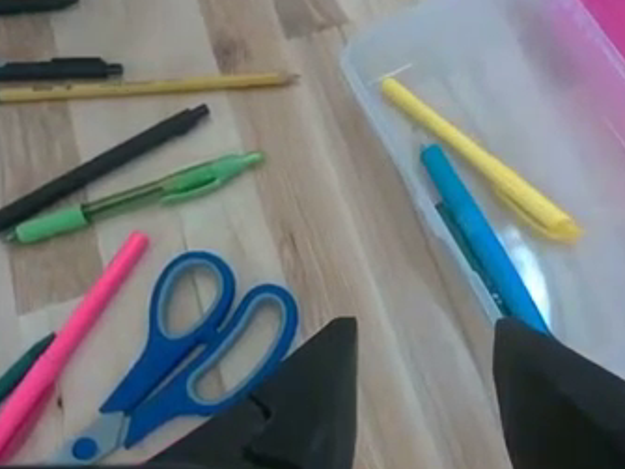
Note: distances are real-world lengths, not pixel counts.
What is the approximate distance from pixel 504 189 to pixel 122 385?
0.215m

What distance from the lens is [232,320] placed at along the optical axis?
303 mm

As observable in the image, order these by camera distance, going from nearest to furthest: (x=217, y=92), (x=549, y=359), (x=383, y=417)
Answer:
(x=549, y=359)
(x=383, y=417)
(x=217, y=92)

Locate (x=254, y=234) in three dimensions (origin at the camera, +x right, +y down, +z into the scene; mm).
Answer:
(-30, 0, 326)

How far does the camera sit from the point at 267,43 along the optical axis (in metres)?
0.366

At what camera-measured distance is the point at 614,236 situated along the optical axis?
308 millimetres

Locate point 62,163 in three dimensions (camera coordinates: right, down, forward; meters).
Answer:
(-0.136, -0.039, 0.347)

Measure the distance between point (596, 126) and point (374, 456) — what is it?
8.43 inches

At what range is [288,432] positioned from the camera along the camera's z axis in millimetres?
65

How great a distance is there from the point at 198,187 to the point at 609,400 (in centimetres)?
28.3

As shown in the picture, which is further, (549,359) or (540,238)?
(540,238)

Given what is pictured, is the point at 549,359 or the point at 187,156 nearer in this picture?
the point at 549,359

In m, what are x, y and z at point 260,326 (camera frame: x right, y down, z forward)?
(-0.026, 0.046, 0.309)

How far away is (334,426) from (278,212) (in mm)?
254

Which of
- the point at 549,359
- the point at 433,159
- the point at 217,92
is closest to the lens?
the point at 549,359

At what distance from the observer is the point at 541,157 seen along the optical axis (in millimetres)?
327

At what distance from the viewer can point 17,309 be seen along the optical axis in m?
0.321

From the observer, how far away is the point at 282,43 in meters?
0.365

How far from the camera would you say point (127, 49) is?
0.370 meters

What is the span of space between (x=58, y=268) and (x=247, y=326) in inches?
4.09

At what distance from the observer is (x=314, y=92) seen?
35.3cm

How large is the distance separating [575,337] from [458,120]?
0.134 meters

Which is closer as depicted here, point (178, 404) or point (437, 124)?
point (178, 404)
